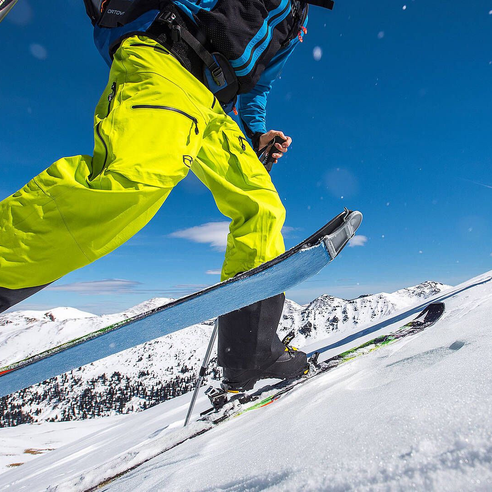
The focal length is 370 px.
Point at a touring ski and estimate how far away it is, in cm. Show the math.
Position in the image: (316, 369)
Opposite edges: (204, 416), (443, 313)
Apparent size = √((443 - 204)² + (416 - 313)²) = 260 px
Physical size ≈ 113.3 cm
Depth = focal length · physical size / apparent size = 370 · 113.3 / 260 = 161.2 cm
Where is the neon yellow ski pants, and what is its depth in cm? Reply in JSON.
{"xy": [127, 180], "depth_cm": 96.7}
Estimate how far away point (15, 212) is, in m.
0.92
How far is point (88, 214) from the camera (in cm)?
95.4
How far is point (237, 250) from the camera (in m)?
1.23
